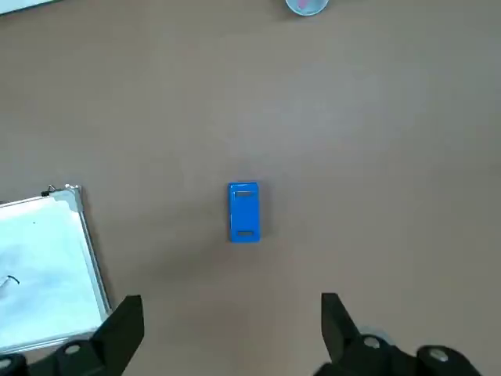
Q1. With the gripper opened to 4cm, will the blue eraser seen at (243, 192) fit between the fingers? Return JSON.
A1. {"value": false}

